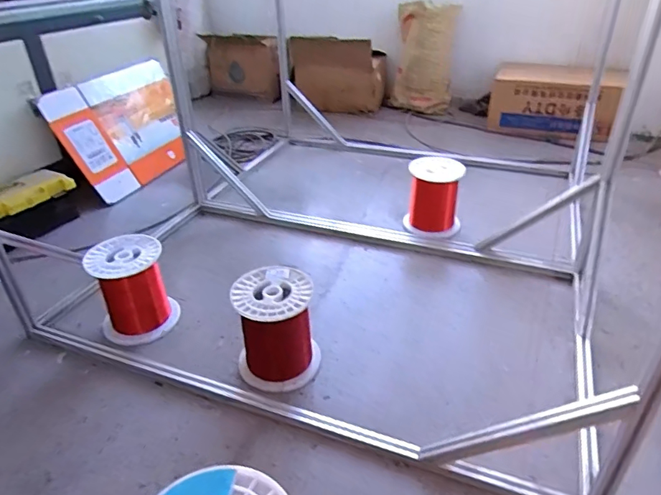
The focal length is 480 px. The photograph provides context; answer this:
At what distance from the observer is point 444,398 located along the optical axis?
3.812 feet

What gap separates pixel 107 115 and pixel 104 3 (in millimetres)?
499

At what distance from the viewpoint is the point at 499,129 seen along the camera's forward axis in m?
2.611

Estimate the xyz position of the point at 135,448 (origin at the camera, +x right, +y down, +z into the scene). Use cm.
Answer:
(-41.6, 42.8, 102.5)

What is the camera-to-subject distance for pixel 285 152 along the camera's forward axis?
2396 mm

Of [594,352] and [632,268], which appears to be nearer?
[594,352]

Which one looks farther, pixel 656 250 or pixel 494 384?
pixel 656 250

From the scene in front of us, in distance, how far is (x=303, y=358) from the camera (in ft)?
3.875

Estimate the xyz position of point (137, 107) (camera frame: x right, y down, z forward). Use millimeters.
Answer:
(-873, -632, 2172)

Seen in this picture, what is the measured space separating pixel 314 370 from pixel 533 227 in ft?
2.851

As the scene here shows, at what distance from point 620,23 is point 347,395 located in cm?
170.9

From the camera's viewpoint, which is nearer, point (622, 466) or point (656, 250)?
point (622, 466)

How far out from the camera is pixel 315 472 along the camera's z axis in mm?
985

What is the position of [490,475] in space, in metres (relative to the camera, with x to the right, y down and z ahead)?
(0.309, 0.442, 0.931)

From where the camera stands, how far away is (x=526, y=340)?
1.266m

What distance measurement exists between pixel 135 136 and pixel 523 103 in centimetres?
193.0

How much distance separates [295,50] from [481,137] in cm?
116.4

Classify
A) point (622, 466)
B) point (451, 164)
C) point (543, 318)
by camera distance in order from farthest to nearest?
point (451, 164), point (543, 318), point (622, 466)

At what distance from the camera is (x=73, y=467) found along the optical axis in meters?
0.989

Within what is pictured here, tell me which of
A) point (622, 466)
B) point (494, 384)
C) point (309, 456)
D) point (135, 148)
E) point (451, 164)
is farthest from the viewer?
point (135, 148)

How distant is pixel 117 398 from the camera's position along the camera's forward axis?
1.105 m

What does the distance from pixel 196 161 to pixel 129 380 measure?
0.988m

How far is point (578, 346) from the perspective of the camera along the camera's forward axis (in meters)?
1.230
